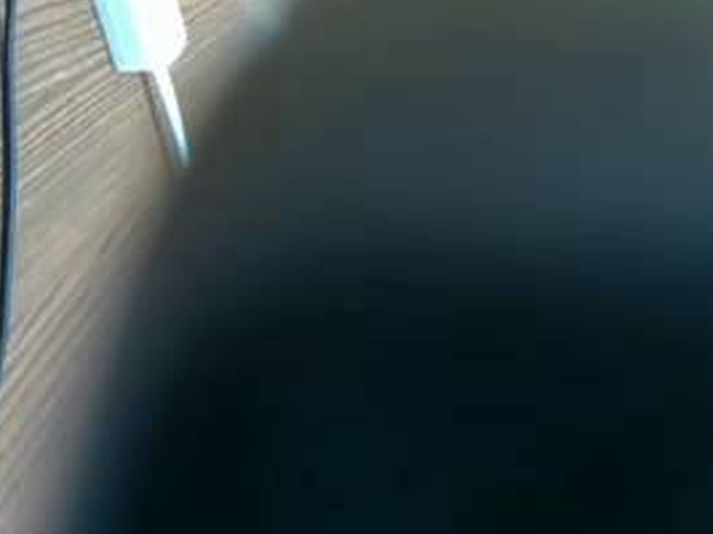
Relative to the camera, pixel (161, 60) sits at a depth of 585 mm.
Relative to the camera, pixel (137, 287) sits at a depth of 584 mm.
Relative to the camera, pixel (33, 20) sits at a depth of 499 mm.
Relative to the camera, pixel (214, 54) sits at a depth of 707 mm.
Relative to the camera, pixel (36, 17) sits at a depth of 501 mm.
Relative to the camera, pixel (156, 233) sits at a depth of 609 mm.
